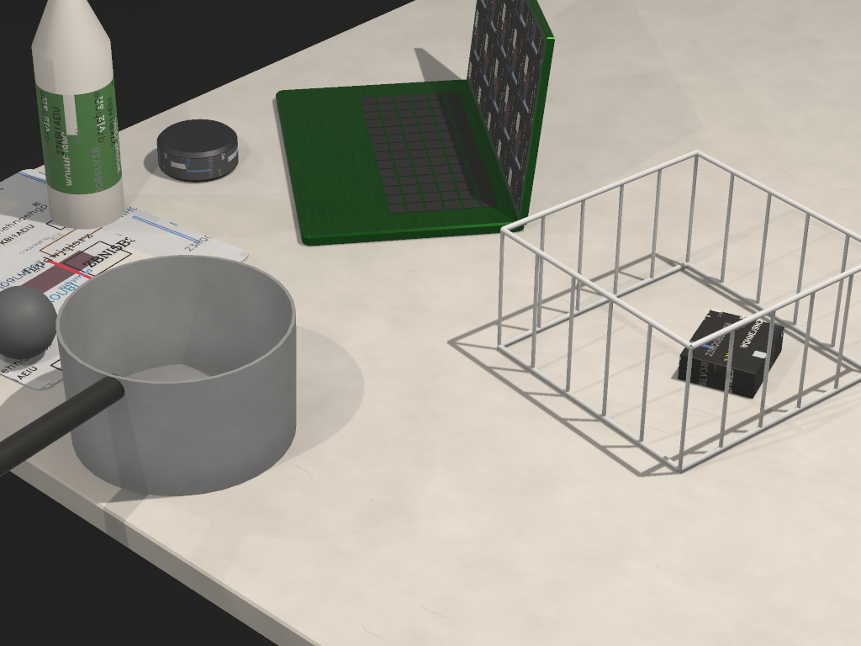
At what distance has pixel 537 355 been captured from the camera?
6.091 ft

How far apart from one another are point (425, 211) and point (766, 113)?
45.6cm

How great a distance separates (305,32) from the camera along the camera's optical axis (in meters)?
4.089

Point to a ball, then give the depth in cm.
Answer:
(25, 322), 180.1 cm

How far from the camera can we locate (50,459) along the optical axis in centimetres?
171.8

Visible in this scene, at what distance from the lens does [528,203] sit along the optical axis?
202.7cm

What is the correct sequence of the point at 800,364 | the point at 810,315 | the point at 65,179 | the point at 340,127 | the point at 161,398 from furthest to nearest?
the point at 340,127 → the point at 65,179 → the point at 800,364 → the point at 810,315 → the point at 161,398

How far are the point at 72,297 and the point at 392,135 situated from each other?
57.1 centimetres

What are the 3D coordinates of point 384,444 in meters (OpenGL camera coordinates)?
(-0.039, -0.104, -1.739)

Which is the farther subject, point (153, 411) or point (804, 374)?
point (804, 374)

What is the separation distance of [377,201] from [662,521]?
1.847 feet

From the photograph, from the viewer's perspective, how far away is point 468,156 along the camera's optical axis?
215.2 centimetres

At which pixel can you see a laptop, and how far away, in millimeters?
[425,141], 2181 millimeters

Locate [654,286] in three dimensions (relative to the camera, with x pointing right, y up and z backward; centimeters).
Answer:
(21.7, 3.5, -195.9)

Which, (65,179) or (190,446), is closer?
(190,446)

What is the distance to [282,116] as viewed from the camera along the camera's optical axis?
223.1 centimetres

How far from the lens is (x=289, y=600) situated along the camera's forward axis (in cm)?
156.6

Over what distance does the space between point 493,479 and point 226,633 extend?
3.142 feet

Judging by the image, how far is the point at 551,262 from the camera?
174.8cm
